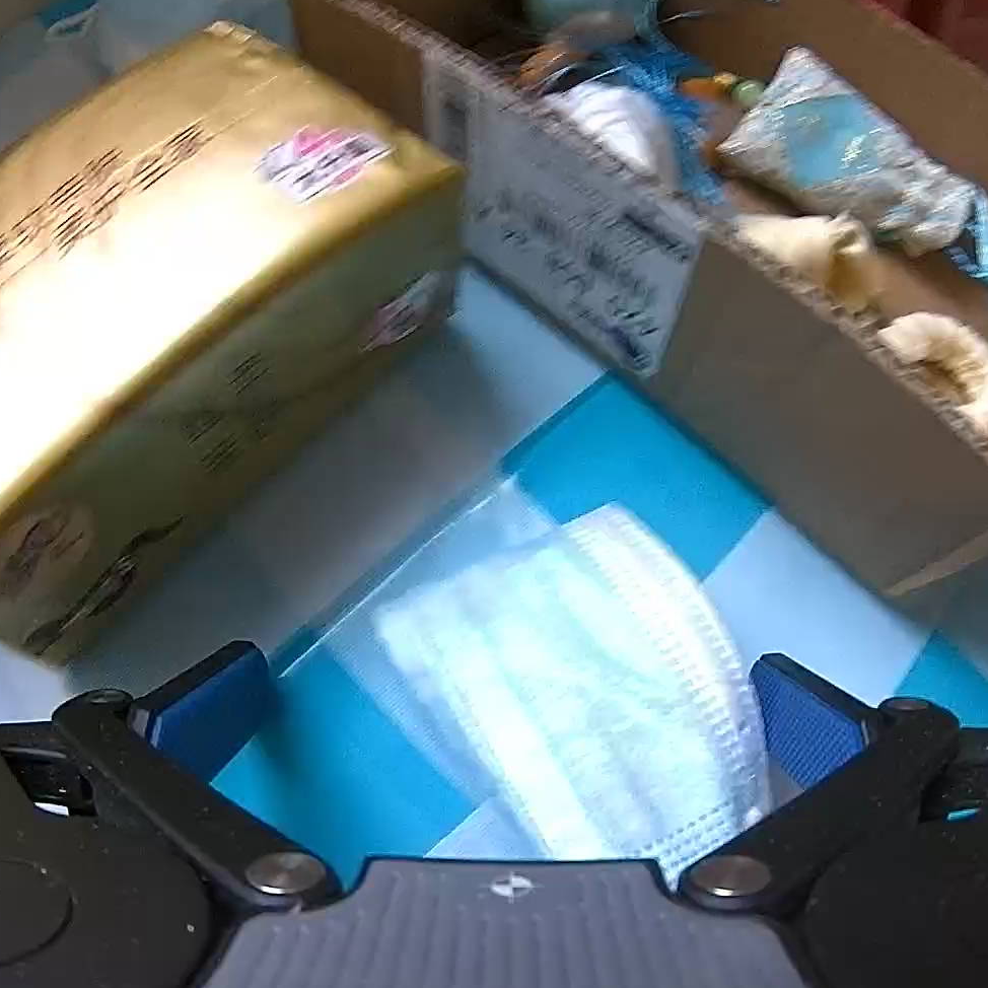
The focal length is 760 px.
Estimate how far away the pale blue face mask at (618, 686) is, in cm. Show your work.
Physical size ≈ 5.2 cm
Edges: (485, 771), (719, 623)
Size in pixels = √((719 − 485)² + (771 − 623)²) = 277 px
Depth = focal length × physical size ÷ size in pixels = 760 × 5.2 ÷ 277 = 14.3 cm
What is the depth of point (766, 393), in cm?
15.6
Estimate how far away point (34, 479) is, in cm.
10.8
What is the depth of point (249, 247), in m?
0.129
